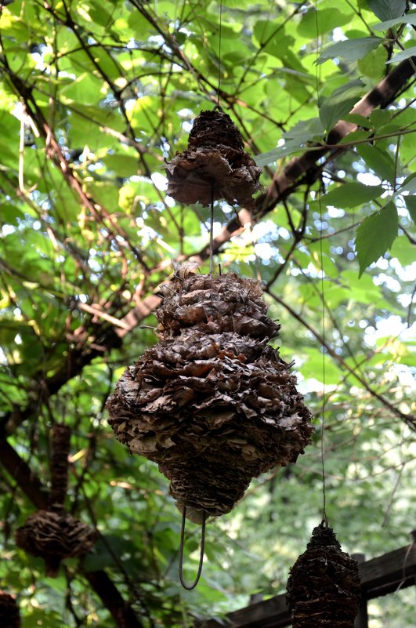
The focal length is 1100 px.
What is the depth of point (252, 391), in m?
1.163
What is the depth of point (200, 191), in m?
1.361
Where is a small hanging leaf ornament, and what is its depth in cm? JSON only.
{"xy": [212, 393], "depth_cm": 115.6}
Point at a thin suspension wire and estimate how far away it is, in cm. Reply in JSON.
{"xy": [211, 232], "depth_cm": 135.4}
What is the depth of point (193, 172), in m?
1.325
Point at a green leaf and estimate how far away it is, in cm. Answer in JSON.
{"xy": [376, 235], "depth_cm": 144.7}
